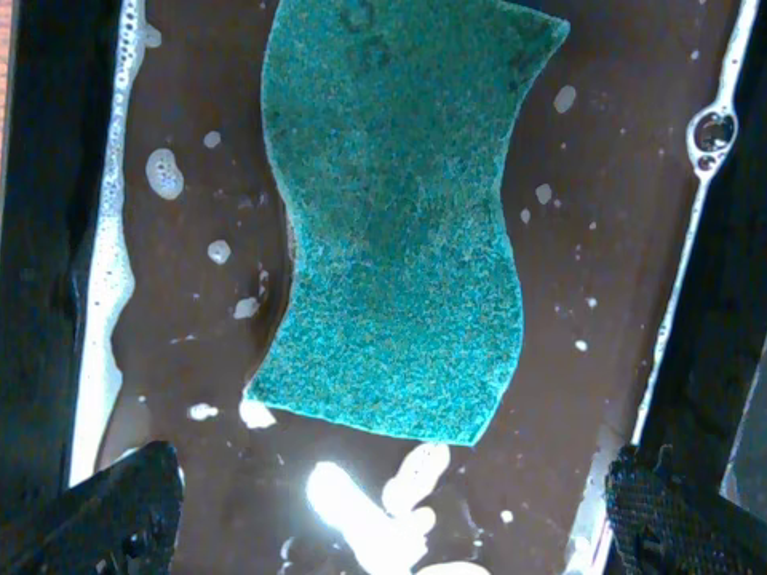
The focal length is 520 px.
claw alignment to the green sponge	Right 0.2 centimeters; up 6.1 centimeters.
the green sponge forward distance from tips along the gripper's axis	8.8 centimeters.
